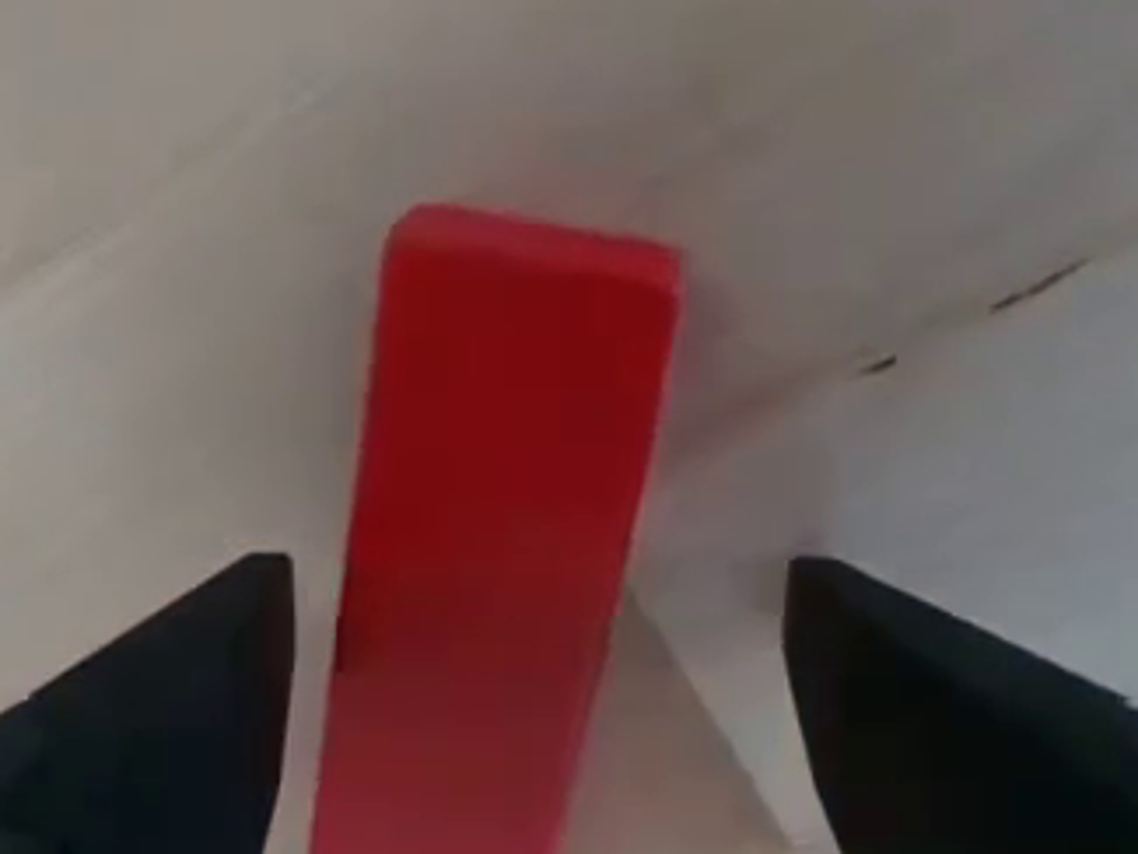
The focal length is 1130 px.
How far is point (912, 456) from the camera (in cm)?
10.3
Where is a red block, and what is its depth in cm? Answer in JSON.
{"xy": [530, 306], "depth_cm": 9.0}
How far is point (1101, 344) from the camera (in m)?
0.10
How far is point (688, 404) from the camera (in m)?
0.11
